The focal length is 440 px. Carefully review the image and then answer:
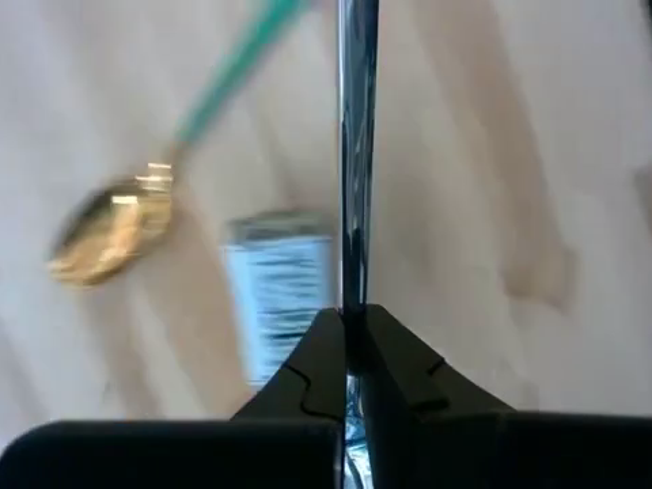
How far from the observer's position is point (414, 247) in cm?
22.8

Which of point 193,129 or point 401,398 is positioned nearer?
point 401,398

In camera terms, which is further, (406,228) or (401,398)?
(406,228)

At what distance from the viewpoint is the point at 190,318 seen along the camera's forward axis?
0.238 m

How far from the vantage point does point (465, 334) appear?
23.4 cm

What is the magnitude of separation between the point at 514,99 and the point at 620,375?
15.3 centimetres

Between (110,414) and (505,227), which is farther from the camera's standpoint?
(110,414)

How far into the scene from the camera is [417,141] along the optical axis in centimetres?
22.1

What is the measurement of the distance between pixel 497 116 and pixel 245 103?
0.125 m

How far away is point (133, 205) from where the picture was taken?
0.215m

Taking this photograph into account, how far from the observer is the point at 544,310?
23.1cm

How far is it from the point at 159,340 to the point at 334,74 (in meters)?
0.170

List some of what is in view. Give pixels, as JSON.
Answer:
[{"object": "thin metal utensil", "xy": [351, 136]}]

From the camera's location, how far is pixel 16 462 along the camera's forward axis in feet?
0.114

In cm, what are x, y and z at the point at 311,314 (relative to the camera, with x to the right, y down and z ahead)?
(-0.6, 3.0, 19.1)

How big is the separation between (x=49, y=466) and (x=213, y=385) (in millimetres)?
220

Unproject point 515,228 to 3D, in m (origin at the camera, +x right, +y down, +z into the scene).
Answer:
(0.095, -0.008, 0.225)

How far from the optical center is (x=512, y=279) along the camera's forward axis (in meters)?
0.229
